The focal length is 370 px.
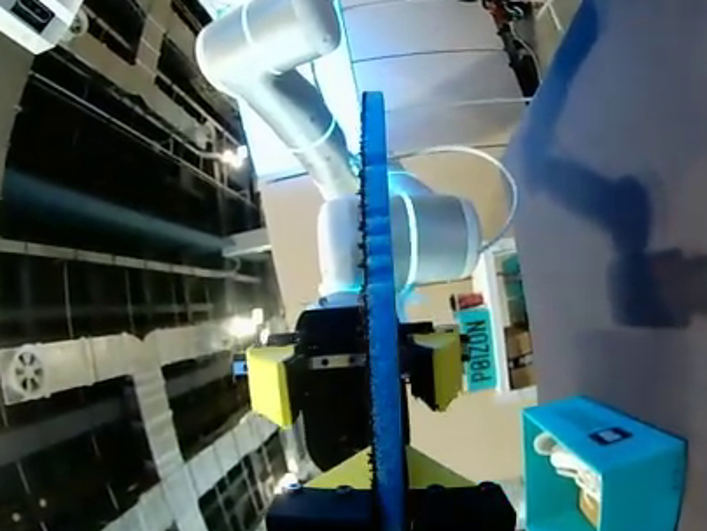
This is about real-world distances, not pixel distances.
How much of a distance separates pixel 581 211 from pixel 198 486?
5.835 m

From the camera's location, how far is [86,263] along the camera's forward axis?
12.120ft

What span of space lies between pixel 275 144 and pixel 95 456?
159.24 inches

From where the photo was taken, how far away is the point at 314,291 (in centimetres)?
235.4

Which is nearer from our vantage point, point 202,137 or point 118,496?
point 118,496

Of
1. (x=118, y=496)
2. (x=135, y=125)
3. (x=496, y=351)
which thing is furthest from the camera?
(x=135, y=125)

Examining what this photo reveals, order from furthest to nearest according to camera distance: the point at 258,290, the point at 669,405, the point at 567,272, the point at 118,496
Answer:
1. the point at 258,290
2. the point at 118,496
3. the point at 567,272
4. the point at 669,405

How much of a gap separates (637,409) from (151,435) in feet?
17.083

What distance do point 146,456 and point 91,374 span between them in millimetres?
1330

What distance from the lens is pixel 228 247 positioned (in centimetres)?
621.6

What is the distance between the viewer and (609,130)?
0.422 m

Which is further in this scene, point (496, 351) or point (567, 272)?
point (496, 351)

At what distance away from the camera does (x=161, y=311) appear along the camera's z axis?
4791mm

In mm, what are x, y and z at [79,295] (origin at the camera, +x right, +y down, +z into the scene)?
(-3297, 238, 3532)

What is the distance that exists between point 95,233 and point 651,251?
5.095 m

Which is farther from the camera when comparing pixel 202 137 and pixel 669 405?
pixel 202 137

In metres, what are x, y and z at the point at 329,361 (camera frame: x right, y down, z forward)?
(-0.014, 0.054, 0.206)

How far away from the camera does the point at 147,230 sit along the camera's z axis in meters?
4.735

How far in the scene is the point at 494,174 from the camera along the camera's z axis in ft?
7.012

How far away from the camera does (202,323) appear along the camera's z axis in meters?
5.557

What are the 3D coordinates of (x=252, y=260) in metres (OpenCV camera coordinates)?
(-1.915, -0.125, 6.876)

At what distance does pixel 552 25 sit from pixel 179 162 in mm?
5410

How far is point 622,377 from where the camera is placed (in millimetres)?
465
